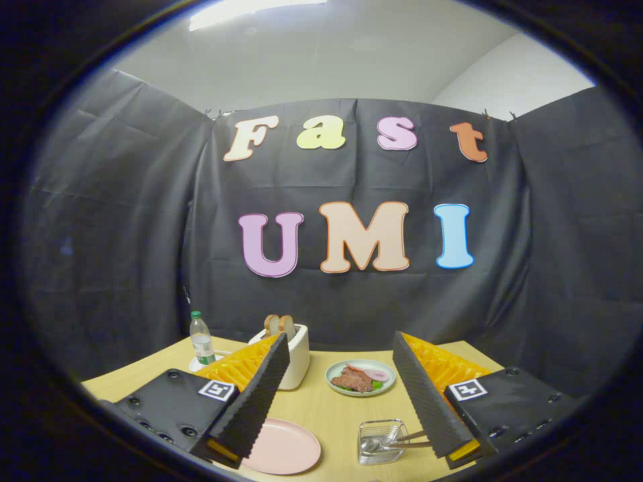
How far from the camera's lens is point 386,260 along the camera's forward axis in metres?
0.83

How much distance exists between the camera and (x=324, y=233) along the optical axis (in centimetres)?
88.4

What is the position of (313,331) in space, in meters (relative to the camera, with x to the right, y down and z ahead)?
(-0.044, 0.427, 0.842)

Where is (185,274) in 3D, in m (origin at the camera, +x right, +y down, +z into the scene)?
(-0.684, 0.181, 0.932)

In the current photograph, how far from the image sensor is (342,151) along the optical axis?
92.0 centimetres

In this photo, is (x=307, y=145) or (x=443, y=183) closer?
(x=443, y=183)

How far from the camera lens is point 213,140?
1.03 meters

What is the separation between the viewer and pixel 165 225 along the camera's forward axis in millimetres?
884

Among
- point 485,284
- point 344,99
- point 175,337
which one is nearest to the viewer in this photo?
point 485,284

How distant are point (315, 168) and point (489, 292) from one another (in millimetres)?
995

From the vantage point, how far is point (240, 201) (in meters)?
0.96

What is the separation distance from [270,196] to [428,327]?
36.73 inches

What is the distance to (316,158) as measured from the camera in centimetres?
93.2

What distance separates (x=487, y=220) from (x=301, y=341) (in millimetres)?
928

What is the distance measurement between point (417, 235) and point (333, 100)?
3.078 ft

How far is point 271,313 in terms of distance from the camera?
872 mm

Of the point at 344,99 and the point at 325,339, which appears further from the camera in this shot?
the point at 344,99

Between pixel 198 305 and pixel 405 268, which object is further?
pixel 198 305

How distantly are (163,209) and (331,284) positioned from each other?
3.022 ft

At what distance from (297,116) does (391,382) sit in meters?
1.35

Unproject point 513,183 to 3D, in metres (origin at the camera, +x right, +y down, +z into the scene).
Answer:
(0.891, -0.337, 0.704)

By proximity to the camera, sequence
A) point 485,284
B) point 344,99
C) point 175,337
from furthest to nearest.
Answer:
1. point 344,99
2. point 175,337
3. point 485,284

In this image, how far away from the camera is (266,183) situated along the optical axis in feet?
3.11
